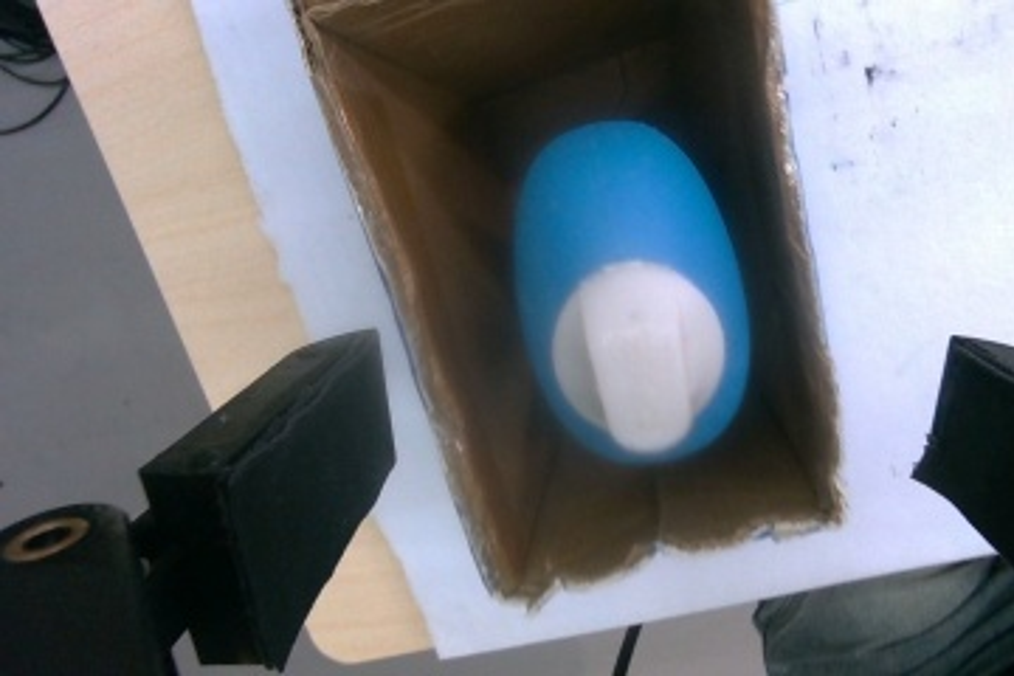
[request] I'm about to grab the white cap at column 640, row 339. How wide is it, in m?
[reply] Roughly 0.032 m.
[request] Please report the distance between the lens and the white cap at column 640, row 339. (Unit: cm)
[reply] Roughly 10.8 cm.
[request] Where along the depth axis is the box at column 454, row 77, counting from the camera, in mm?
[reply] Roughly 220 mm.
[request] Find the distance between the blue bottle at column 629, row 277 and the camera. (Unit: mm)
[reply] Roughly 114 mm.
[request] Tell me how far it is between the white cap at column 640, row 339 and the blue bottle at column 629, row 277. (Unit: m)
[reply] Roughly 0.013 m.
